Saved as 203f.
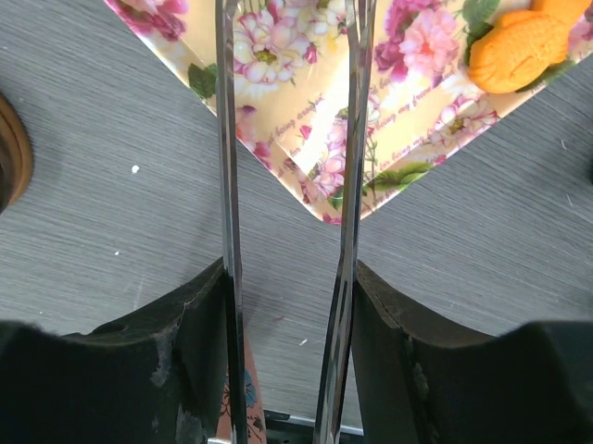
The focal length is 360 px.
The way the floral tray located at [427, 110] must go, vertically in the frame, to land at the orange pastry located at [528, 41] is up.
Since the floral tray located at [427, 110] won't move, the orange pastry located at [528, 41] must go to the left in the image to meet it.
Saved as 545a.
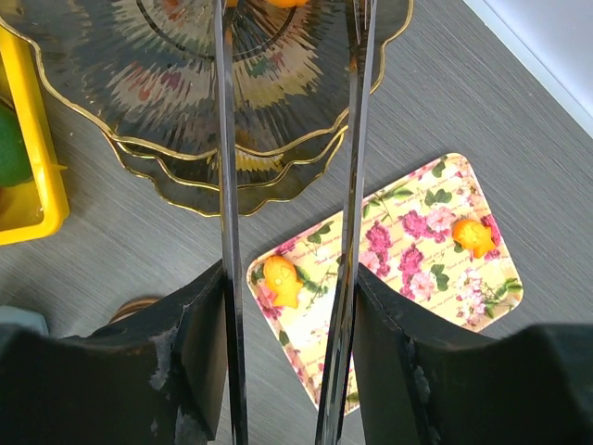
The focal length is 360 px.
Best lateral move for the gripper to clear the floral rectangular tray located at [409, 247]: left.
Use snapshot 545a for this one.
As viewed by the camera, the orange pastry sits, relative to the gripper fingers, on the right.
